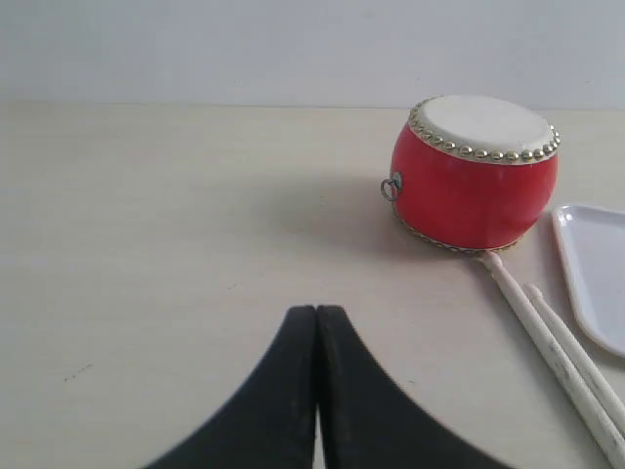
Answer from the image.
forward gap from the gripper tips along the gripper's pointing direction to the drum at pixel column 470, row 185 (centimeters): 25.7
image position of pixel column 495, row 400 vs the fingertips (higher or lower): lower
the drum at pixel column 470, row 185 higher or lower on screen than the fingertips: higher
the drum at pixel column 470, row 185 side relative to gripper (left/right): right
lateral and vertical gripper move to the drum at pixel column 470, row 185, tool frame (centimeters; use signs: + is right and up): [12.2, -3.9]
